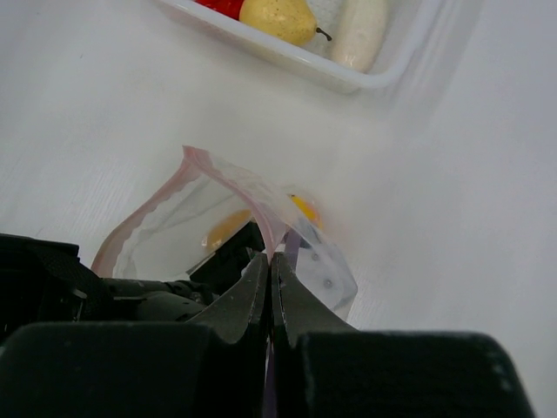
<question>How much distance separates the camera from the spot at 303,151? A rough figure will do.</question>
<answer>43 centimetres</answer>
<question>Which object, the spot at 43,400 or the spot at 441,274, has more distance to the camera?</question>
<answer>The spot at 441,274</answer>
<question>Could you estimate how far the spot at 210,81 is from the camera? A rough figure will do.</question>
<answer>44 centimetres</answer>
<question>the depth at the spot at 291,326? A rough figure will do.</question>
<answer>7 centimetres</answer>
